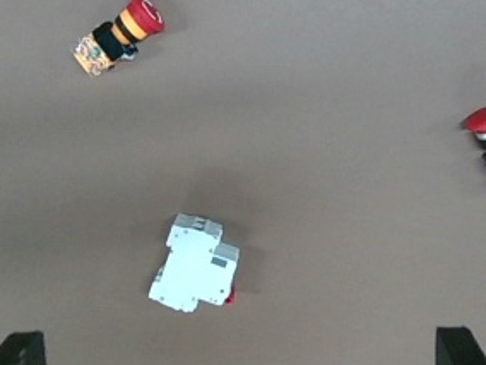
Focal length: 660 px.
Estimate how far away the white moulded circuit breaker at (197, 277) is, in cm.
58.2
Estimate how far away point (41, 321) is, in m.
0.634
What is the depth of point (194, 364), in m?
0.640
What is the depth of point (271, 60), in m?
0.597
